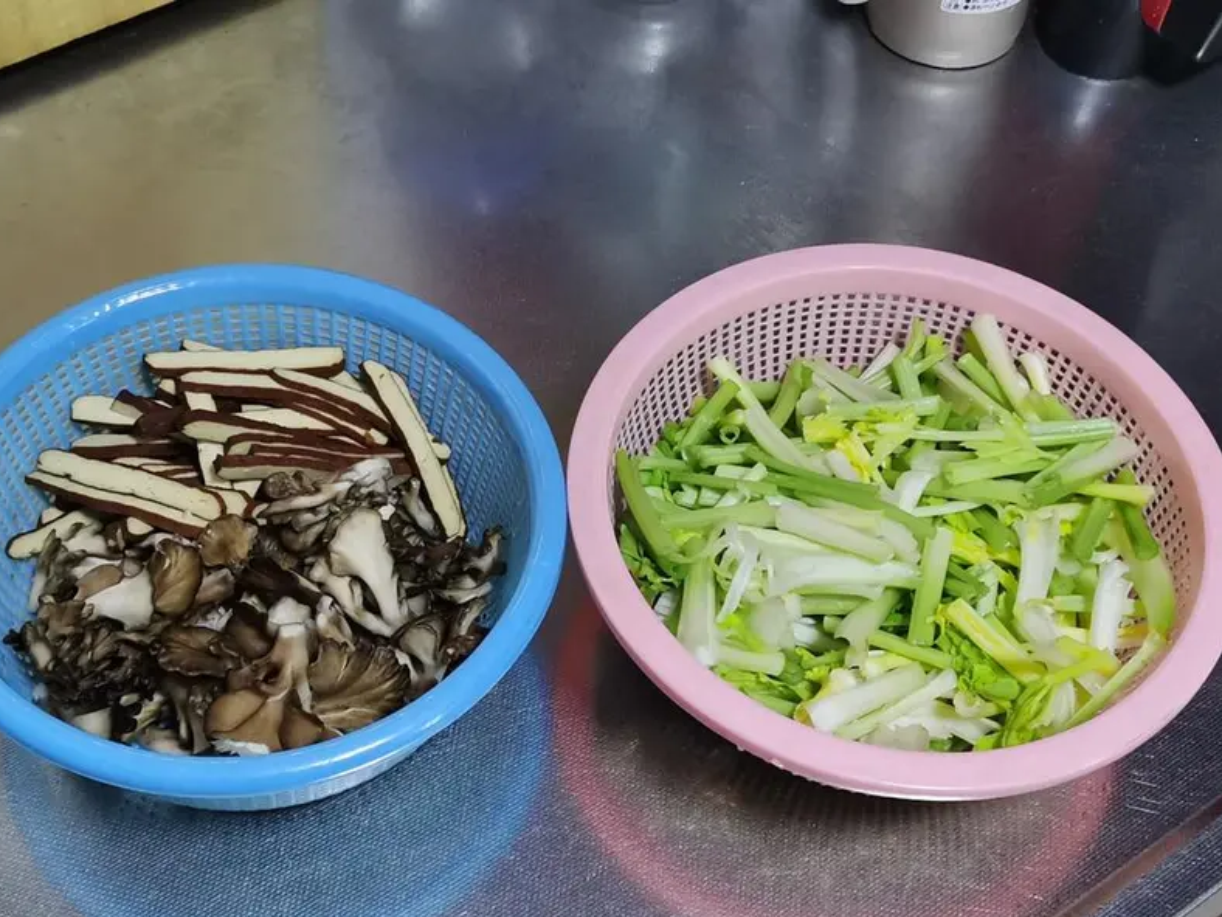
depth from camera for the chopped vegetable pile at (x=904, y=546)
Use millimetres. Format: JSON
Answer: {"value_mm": 753}
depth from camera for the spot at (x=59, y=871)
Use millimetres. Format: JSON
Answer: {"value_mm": 729}
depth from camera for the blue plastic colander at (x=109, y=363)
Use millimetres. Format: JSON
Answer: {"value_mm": 773}
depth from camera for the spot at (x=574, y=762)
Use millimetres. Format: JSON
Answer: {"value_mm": 760}
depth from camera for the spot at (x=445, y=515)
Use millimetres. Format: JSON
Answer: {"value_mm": 758}
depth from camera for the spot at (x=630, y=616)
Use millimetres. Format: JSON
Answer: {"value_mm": 686}
